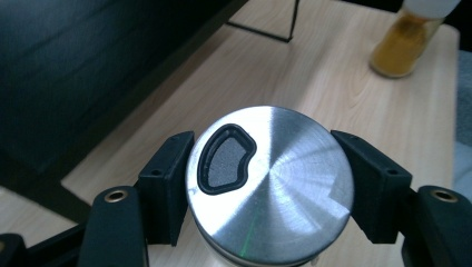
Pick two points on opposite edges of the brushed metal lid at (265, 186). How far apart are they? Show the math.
Physical size ≈ 5.3 cm
Edges: (187, 186), (353, 186)
Size in pixels = 353 - 187 = 166 px
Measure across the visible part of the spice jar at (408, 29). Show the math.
Physical size ≈ 6.6 cm
Edges: (396, 21), (427, 42)
Size in pixels = √((427 - 396)² + (42 - 21)²) = 37 px
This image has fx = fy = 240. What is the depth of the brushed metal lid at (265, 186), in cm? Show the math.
Distance from the camera = focal length · physical size / size in pixels = 240 · 5.3 / 166 = 7.7 cm
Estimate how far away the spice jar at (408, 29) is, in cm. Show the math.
Distance from the camera = focal length · physical size / size in pixels = 240 · 6.6 / 37 = 42.8 cm
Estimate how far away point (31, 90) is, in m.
0.199
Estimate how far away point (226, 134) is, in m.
0.088
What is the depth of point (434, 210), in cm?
5.7
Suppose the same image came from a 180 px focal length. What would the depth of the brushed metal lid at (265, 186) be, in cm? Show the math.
Distance from the camera = focal length · physical size / size in pixels = 180 · 5.3 / 166 = 5.7 cm
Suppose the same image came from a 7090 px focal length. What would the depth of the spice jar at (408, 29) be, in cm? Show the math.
Distance from the camera = focal length · physical size / size in pixels = 7090 · 6.6 / 37 = 1264.7 cm
